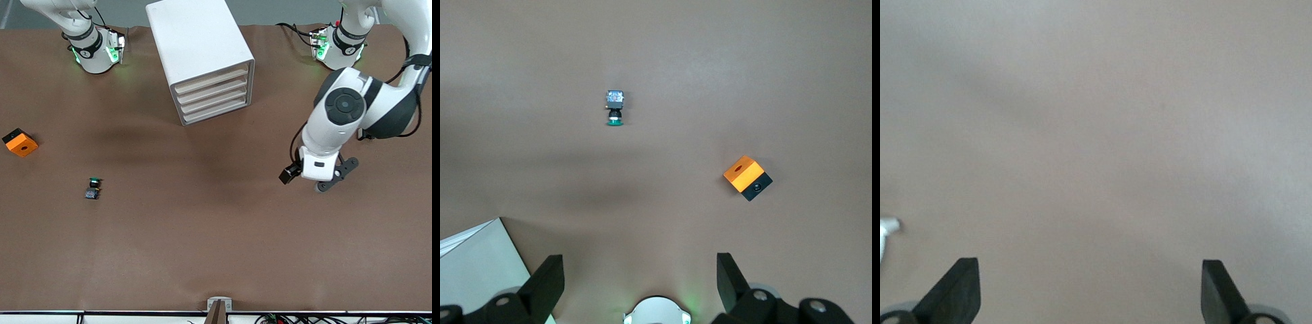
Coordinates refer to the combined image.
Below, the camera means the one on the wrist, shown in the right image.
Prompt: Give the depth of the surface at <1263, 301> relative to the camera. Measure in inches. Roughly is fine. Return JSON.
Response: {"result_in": 16}

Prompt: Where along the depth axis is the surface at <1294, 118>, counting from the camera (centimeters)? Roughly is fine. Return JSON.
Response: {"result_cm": 37}

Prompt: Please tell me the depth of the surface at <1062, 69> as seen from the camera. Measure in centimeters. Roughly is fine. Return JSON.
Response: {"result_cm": 38}

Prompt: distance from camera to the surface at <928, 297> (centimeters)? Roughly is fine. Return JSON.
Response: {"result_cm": 13}

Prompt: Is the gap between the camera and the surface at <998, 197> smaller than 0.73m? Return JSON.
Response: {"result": true}

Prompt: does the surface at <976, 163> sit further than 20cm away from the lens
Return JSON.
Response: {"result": true}

